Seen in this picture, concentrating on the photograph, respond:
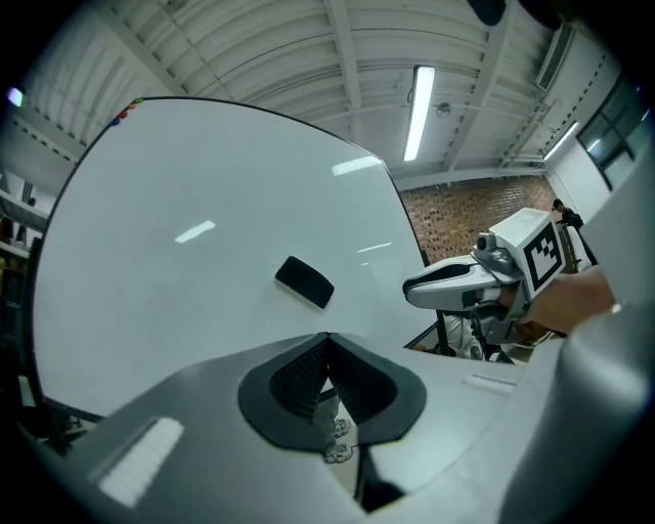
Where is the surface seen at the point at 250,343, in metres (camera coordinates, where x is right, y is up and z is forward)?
(-0.134, -0.141, 0.230)

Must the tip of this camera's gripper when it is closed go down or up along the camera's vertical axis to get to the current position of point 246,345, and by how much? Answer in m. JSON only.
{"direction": "down", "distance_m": 0.090}

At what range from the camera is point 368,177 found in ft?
2.169

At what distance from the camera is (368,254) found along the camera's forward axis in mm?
457

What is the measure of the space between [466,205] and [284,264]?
3.678 m

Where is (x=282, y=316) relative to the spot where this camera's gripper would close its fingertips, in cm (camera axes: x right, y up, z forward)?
(-9.4, -5.2, 16.4)

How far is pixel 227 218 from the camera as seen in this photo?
276mm

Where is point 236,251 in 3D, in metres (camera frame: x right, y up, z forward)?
(-0.174, 0.018, 0.269)

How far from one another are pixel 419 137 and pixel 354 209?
2263 millimetres

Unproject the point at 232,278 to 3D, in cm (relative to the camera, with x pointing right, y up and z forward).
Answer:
(-17.1, -3.2, 25.0)

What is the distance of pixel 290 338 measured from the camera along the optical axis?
265 millimetres

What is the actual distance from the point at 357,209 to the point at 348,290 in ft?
0.945

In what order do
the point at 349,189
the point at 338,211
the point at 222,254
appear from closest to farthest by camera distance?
the point at 222,254 → the point at 338,211 → the point at 349,189

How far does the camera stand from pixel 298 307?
11.66 inches

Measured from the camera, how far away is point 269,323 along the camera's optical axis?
25.8cm

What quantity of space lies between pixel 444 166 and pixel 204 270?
14.820 ft

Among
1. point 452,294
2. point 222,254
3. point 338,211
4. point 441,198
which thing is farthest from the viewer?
point 441,198

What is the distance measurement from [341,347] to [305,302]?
0.729 ft

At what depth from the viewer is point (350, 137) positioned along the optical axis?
2.417 m

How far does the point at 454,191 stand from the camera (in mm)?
2528

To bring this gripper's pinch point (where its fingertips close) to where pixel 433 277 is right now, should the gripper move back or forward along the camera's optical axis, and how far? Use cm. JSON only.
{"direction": "forward", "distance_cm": 8.3}

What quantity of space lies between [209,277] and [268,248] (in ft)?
0.414

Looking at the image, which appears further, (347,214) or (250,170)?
(347,214)

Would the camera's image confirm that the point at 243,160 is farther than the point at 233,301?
Yes

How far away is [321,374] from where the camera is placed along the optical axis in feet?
0.315

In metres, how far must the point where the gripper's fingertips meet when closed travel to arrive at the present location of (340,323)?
0.237

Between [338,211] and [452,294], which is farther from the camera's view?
[338,211]
